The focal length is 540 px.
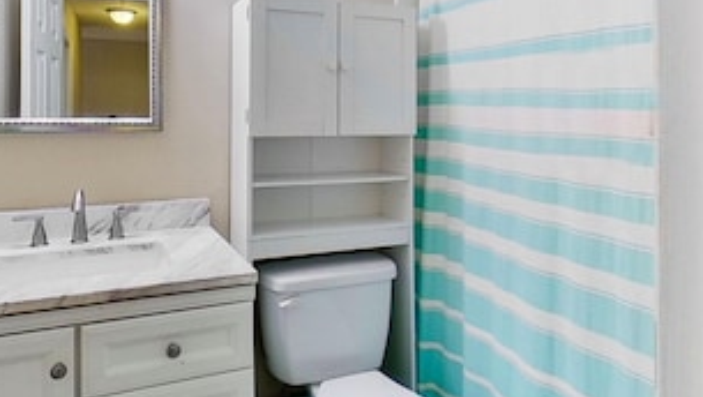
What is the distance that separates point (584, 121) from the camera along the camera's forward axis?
5.11 ft

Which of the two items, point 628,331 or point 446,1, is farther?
point 446,1

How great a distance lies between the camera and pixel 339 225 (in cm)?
195

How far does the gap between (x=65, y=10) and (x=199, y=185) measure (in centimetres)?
69

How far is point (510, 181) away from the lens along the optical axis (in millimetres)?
1783

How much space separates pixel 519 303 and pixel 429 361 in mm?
477

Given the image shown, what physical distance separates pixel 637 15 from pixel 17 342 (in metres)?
1.52

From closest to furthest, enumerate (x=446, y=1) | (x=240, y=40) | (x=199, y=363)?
(x=199, y=363) → (x=240, y=40) → (x=446, y=1)

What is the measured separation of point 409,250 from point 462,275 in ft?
0.61

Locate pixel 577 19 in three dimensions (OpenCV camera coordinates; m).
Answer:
(0.53, -0.46, 1.57)

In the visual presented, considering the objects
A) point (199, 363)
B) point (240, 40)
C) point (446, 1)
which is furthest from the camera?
point (446, 1)

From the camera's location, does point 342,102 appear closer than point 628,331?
No

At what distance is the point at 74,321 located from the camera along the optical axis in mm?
995

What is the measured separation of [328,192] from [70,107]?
96cm

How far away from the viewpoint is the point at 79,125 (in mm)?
1469

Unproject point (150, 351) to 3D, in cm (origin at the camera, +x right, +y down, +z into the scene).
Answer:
(-44, 34, 111)

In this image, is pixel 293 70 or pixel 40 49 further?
pixel 293 70

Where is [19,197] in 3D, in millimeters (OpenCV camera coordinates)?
(-975, -3, 1392)

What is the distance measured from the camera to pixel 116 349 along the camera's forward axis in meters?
1.06

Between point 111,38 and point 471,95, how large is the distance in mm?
1175

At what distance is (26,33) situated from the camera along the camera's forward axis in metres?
1.38

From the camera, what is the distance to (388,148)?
6.94 ft

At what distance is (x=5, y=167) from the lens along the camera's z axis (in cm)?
137
